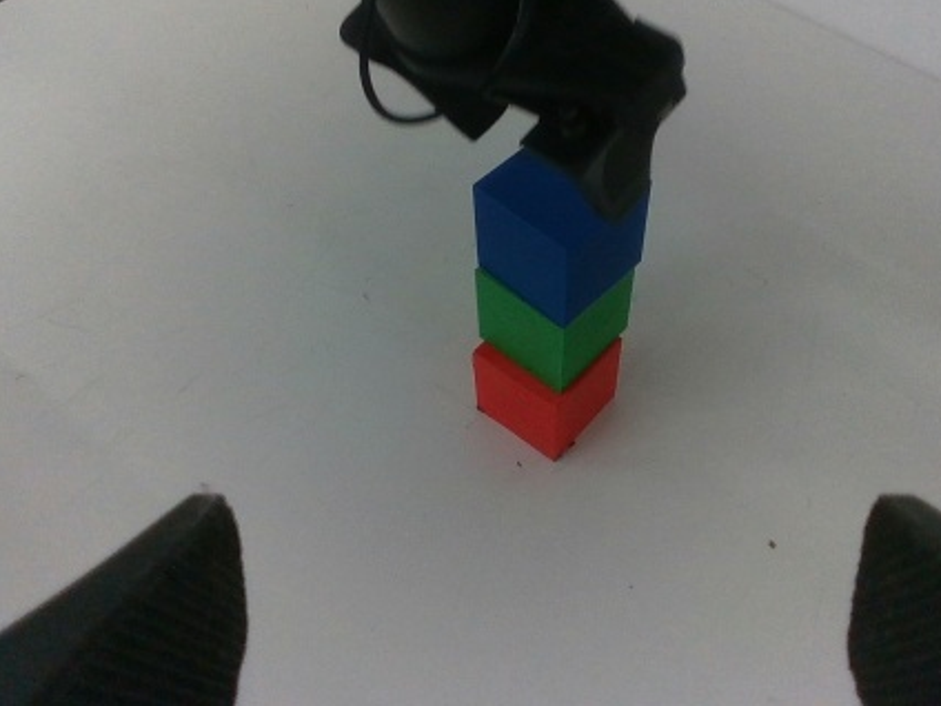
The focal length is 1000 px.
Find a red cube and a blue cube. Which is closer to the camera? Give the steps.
Red cube: pixel (547, 416), depth ≈ 45.1 cm
Blue cube: pixel (555, 251), depth ≈ 36.6 cm
Comparison: 36.6 < 45.1
Closer: blue cube
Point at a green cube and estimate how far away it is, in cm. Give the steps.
Pixel: (555, 351)
Endpoints: (479, 330), (621, 332)
Apparent size = √((621 - 479)² + (332 - 330)²) = 142 px
Physical size ≈ 6.3 cm
Distance = focal length · physical size / apparent size = 1000 · 6.3 / 142 = 44.4 cm
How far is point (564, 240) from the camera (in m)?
0.363
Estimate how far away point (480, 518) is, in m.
0.460
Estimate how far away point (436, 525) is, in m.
0.459
